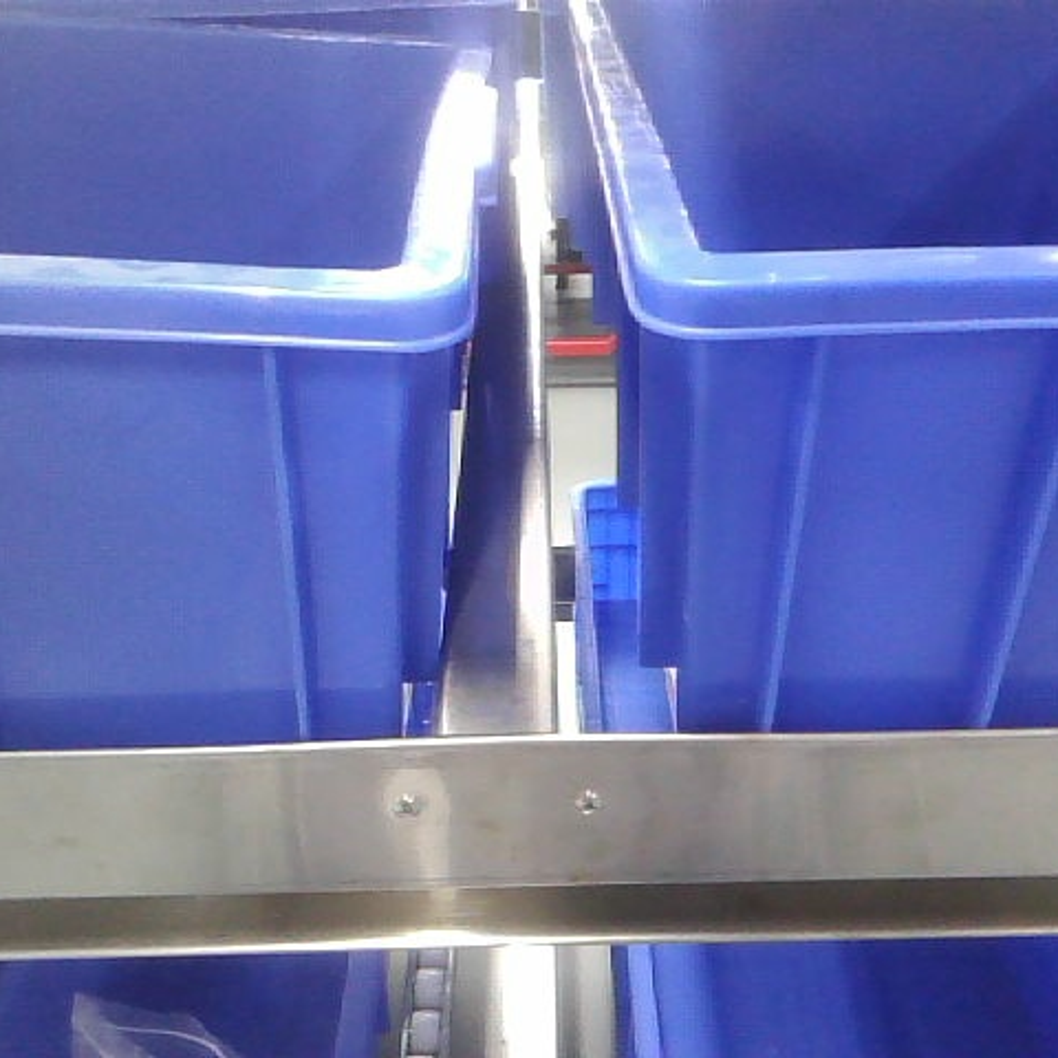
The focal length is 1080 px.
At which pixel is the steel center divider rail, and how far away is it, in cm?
(499, 675), 35.8 cm
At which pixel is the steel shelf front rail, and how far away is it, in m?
(461, 845), 0.355 m
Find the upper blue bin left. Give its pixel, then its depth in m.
(164, 309), 0.250 m
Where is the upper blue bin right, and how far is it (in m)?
(944, 318), 0.255 m
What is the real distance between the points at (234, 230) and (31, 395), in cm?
33.1
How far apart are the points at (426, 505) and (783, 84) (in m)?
0.467
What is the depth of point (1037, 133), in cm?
69.4
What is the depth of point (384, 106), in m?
0.556
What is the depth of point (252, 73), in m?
0.545
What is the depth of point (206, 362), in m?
0.275
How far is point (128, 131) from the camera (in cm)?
55.5
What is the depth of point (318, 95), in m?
0.550
